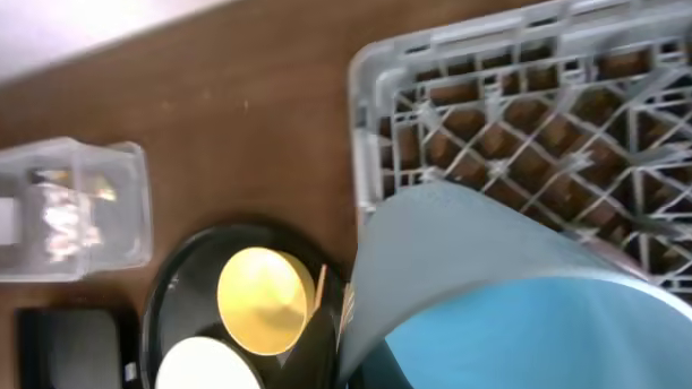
> The spot at pixel (90, 86) or the spot at pixel (517, 92): which one is nearer the camera?
The spot at pixel (517, 92).
> From the spot at pixel (225, 346), how far is the spot at pixel (517, 92), in cm?
45.0 cm.
> The spot at pixel (225, 346) or the spot at pixel (9, 319), farther from camera?
The spot at pixel (9, 319).
> what is distance of the spot at pixel (54, 46) to the camera
[cm]
59.4 cm.
> What's the camera's distance to the spot at pixel (22, 264), in cm?
64.1 cm.
